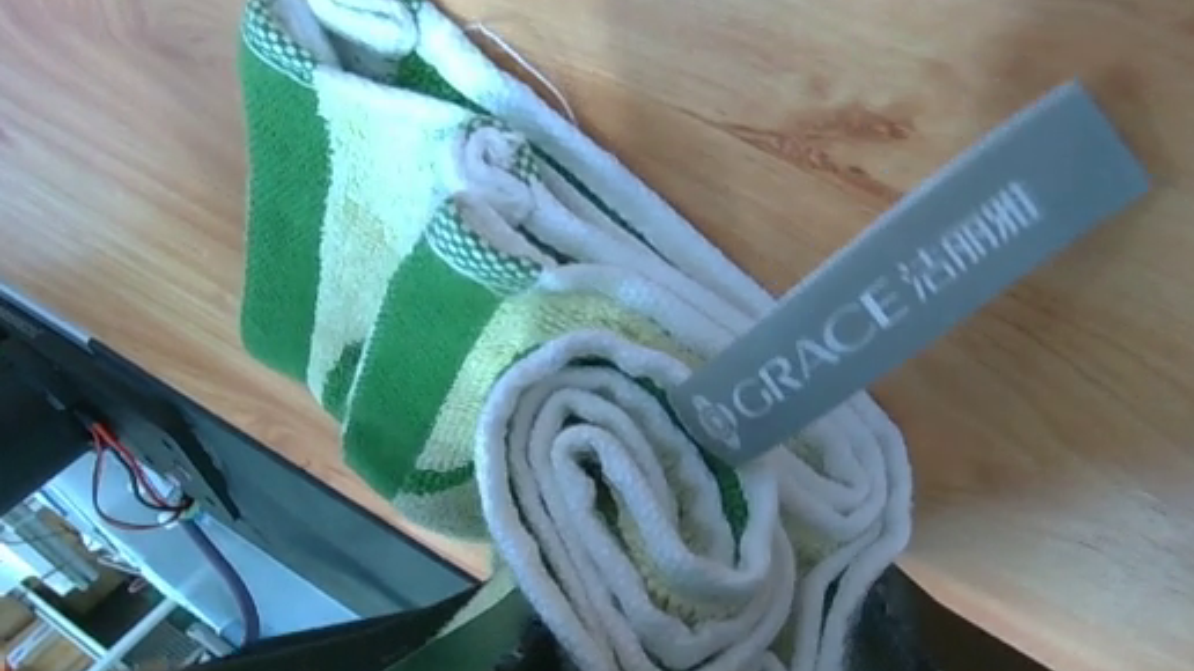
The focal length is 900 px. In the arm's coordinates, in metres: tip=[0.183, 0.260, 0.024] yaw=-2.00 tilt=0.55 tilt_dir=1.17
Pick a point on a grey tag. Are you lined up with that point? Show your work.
Grey tag: pixel (1051, 172)
Where the gripper would land: (762, 498)
Error right in the image: about 0.031 m
Error up in the image: about 0.080 m
Image right, in the arm's axes = (cos(yaw), sin(yaw)) = (cos(-2.00), sin(-2.00)) = (-0.416, -0.909)
Image up, in the arm's axes = (-sin(yaw), cos(yaw)) = (0.909, -0.416)
Move = error right * image right + error up * image up = 0.031 * (-0.416, -0.909) + 0.080 * (0.909, -0.416) = (0.060, -0.061) m
Target = tip + move = (0.183, 0.260) + (0.060, -0.061) = (0.243, 0.199) m
Length of the move = sqrt(0.060^2 + (-0.061)^2) = 0.086 m
Lined up (within 0.02 m)? 0.086 >= 0.02, so no
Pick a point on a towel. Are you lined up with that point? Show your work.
Towel: pixel (475, 288)
Where the gripper would land: (762, 498)
Error right in the image: about -0.033 m
Error up in the image: about 0.049 m
Image right, in the arm's axes = (cos(yaw), sin(yaw)) = (cos(-2.00), sin(-2.00)) = (-0.416, -0.909)
Image up, in the arm's axes = (-sin(yaw), cos(yaw)) = (0.909, -0.416)
Move = error right * image right + error up * image up = -0.033 * (-0.416, -0.909) + 0.049 * (0.909, -0.416) = (0.058, 0.010) m
Target = tip + move = (0.183, 0.260) + (0.058, 0.010) = (0.241, 0.270) m
Length of the move = sqrt(0.058^2 + 0.010^2) = 0.059 m
Lined up (within 0.02 m)? 0.059 >= 0.02, so no
